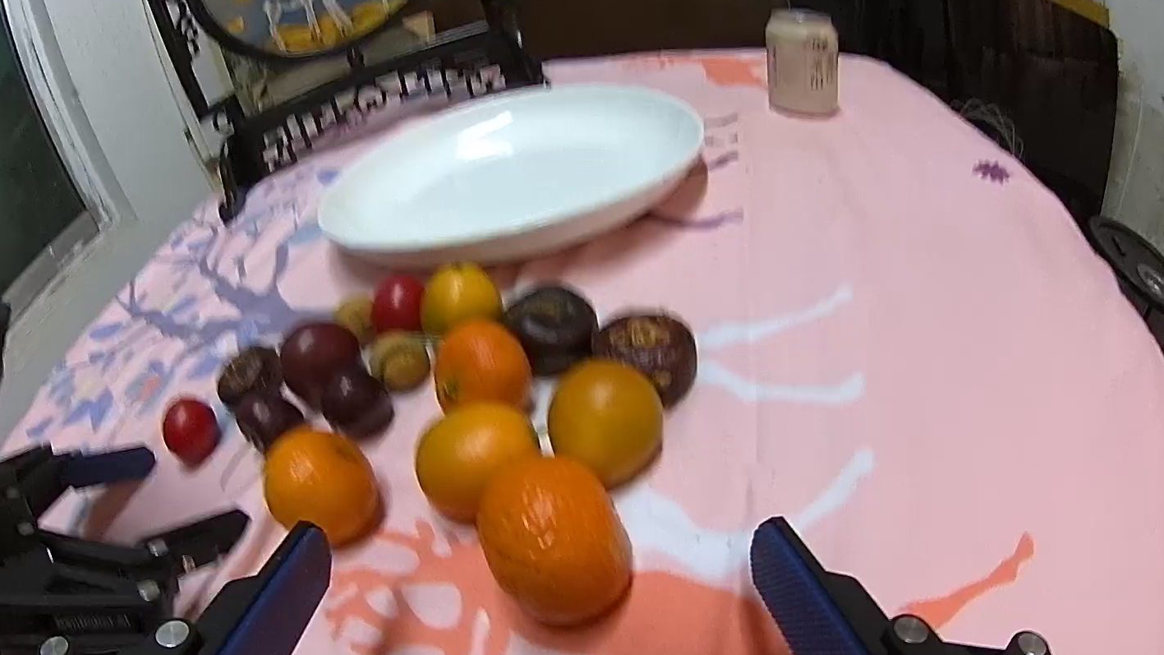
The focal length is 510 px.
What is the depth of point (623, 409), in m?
0.147
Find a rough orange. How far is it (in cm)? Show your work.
Location: (552, 539)
Endpoints: (490, 569), (616, 513)
Span in the image = √((616 − 490)² + (569 − 513)²) = 138 px
Actual span ≈ 3.3 cm
Depth = focal length × actual span ÷ span in the image = 510 × 3.3 ÷ 138 = 12.2 cm
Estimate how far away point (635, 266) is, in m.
0.240
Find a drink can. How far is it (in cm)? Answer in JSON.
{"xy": [802, 62], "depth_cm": 31.4}
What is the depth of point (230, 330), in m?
0.284
